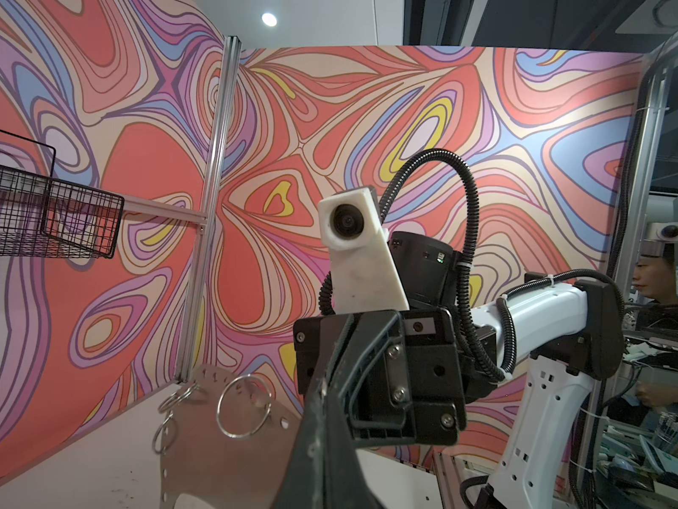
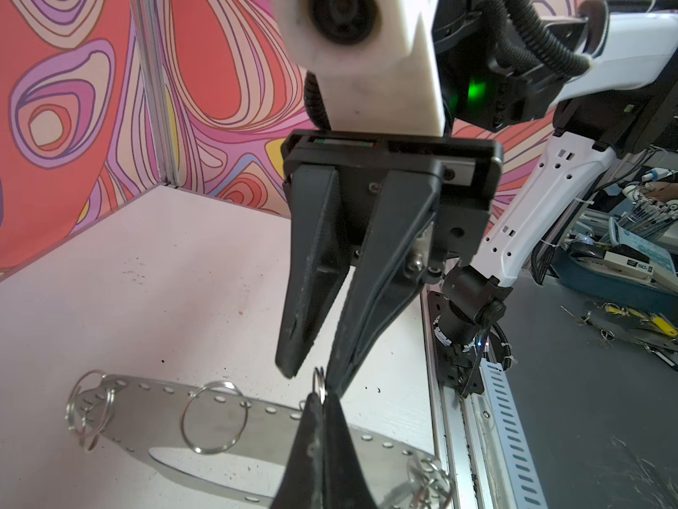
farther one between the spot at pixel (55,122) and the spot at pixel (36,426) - The spot at pixel (55,122)
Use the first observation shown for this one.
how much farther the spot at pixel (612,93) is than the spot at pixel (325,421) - 23 in
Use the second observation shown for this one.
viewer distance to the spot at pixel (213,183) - 32 in
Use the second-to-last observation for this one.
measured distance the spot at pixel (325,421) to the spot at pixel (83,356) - 29 in
